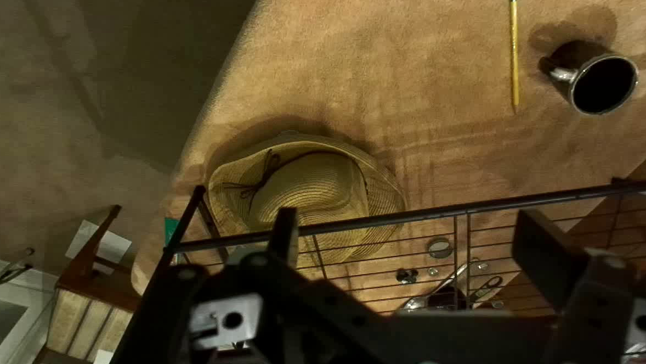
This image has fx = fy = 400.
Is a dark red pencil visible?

No.

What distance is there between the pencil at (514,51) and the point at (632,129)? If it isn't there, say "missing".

Approx. 9.3 inches.

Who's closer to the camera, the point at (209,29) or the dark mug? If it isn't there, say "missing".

The dark mug.

